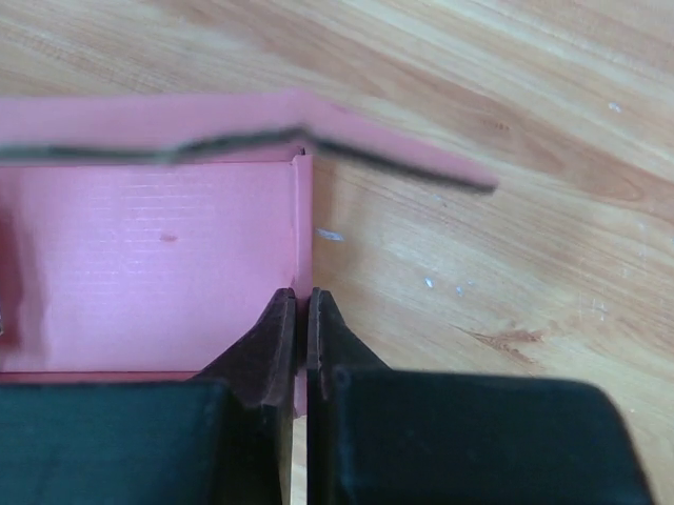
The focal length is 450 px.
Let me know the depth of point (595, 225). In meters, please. 0.157 m
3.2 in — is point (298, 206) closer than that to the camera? No
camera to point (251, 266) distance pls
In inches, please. 6.2 in
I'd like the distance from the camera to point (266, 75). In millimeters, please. 144 mm
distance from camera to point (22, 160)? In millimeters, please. 143 mm
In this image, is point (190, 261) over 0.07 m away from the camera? Yes
